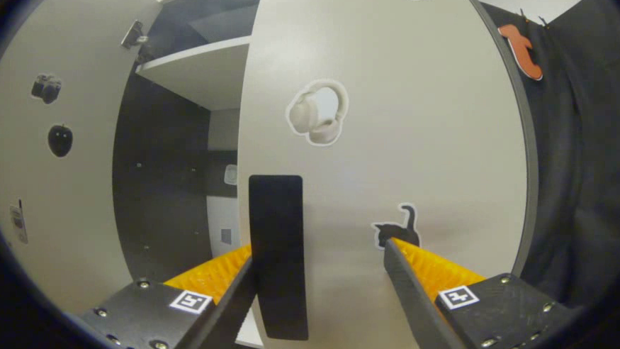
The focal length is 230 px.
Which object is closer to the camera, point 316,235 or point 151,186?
point 316,235

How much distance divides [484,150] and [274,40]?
21.3 centimetres

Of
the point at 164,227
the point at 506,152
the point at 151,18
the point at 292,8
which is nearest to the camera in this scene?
the point at 506,152

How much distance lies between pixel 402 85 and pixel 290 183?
0.404ft

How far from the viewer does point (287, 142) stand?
0.168 metres

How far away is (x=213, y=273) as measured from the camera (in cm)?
10.7

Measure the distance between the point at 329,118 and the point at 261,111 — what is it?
5.5 centimetres

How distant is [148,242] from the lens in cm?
33.6

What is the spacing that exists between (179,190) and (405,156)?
0.458 meters

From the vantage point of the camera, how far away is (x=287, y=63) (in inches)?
6.69

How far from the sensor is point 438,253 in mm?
152

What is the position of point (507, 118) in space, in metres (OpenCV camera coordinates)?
(0.177, -0.050, 0.143)

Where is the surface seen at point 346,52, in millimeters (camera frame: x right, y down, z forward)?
(29, -114, 164)

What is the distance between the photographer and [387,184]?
15.8cm

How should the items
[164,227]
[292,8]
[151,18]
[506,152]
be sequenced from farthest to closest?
[164,227], [151,18], [292,8], [506,152]

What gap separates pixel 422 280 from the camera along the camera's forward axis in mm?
96

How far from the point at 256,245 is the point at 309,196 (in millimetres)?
58

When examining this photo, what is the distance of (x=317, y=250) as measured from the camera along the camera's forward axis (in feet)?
0.539

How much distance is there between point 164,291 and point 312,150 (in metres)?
0.139

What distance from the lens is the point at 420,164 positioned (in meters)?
0.155

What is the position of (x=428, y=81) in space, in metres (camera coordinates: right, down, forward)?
(0.097, -0.084, 0.155)

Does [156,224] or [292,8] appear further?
[156,224]

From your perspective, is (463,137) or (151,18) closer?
(463,137)
